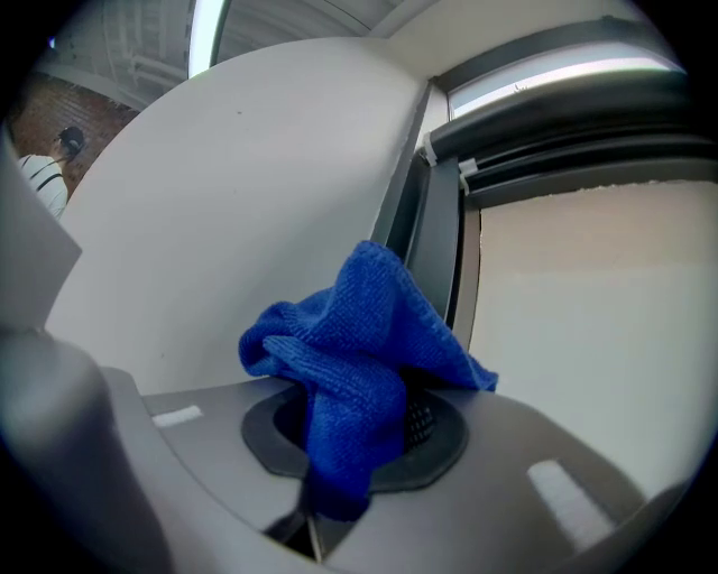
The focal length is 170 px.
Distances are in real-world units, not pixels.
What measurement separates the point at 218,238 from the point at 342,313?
11.7cm

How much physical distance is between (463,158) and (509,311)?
0.521ft

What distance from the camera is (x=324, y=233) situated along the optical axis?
15.6 cm

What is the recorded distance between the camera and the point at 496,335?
5.06 inches

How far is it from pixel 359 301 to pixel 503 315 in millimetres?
152

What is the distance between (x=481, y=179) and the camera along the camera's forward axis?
12.8 centimetres

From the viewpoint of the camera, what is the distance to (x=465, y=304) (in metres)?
0.124

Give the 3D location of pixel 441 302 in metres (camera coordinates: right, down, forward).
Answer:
(0.054, 0.012, 0.105)

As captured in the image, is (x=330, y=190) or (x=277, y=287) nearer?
(x=277, y=287)

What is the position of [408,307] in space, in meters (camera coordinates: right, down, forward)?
(0.020, 0.010, 0.068)

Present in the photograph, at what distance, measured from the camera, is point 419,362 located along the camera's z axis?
0.240 ft

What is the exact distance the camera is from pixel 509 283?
13.6 centimetres

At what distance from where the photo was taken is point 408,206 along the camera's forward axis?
0.175 metres

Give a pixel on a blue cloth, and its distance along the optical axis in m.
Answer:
[347, 338], 0.065 m

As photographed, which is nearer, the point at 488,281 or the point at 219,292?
the point at 219,292

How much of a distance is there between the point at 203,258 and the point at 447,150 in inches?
9.72

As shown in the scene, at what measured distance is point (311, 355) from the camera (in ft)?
0.212

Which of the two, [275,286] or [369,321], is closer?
[369,321]
